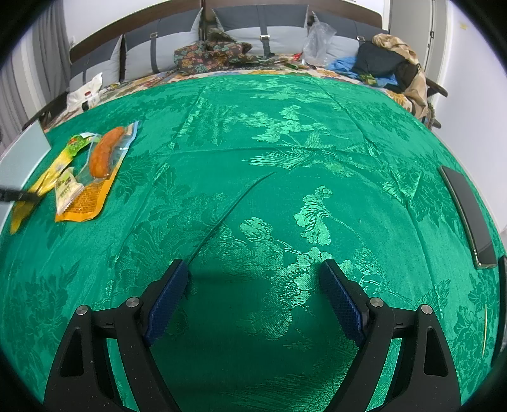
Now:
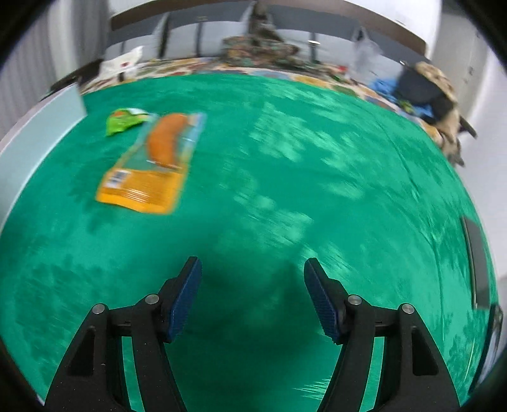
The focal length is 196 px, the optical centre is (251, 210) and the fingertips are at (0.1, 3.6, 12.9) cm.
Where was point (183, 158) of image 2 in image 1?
[115, 165]
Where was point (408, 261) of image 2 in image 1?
[369, 225]
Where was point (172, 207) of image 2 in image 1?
[101, 211]
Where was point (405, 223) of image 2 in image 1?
[360, 182]
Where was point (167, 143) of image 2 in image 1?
[103, 156]
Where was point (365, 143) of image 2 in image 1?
[307, 112]
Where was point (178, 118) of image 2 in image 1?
[117, 131]
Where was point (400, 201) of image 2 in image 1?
[351, 160]
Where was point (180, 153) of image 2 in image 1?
[112, 162]
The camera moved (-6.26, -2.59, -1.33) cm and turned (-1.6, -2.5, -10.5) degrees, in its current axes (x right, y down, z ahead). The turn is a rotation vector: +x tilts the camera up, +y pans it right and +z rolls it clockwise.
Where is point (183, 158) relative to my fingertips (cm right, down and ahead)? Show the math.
Same point in image 1: (115, 165)
Lens distortion: too large to triangulate
Estimated depth ~ 20.7 cm
Right of the camera ~ -7.6 cm
Down from the camera ~ -5.8 cm
From the fingertips = (right, down, depth) - fingertips = (-7.6, -5.8, 20.7) - (0.1, 3.6, 12.9) = (-7.7, -9.4, 7.8) cm
Between the fingers? no
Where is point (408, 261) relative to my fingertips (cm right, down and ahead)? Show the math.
Same point in image 1: (369, 225)
Lens distortion: too large to triangulate
Estimated depth ~ 14.7 cm
Right of the camera ~ 16.0 cm
Down from the camera ~ 5.2 cm
From the fingertips = (right, down, depth) - fingertips = (16.0, 5.2, 14.7) - (0.1, 3.6, 12.9) = (15.9, 1.6, 1.8) cm
Between the fingers? no
